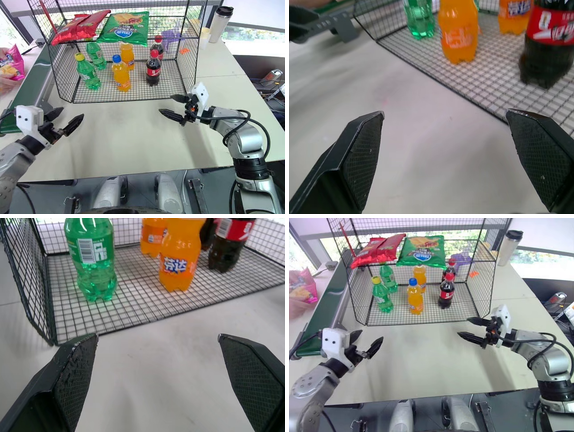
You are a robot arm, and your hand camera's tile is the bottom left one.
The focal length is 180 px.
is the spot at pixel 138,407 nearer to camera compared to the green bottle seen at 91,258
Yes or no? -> Yes
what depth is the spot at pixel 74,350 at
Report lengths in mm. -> About 72 mm
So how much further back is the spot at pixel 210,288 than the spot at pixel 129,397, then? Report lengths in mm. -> About 142 mm
